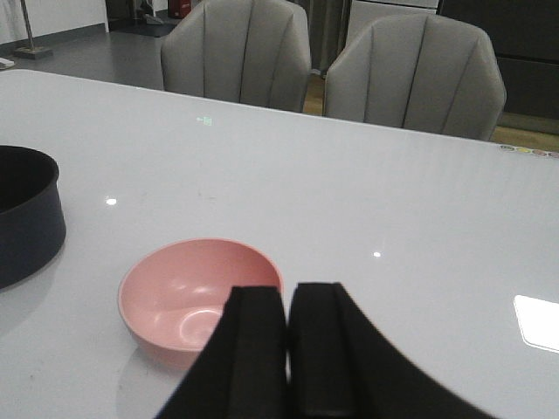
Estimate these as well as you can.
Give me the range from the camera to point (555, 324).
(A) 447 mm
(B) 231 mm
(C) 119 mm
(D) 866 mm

(A) 447 mm

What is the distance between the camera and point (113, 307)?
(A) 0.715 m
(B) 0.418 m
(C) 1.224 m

(B) 0.418 m

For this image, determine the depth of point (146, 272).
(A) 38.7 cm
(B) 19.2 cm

(A) 38.7 cm

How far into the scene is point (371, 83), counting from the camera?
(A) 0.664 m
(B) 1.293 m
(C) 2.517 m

(B) 1.293 m

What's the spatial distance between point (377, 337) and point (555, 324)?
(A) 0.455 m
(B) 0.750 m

(A) 0.455 m

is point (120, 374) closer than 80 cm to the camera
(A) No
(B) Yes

(B) Yes

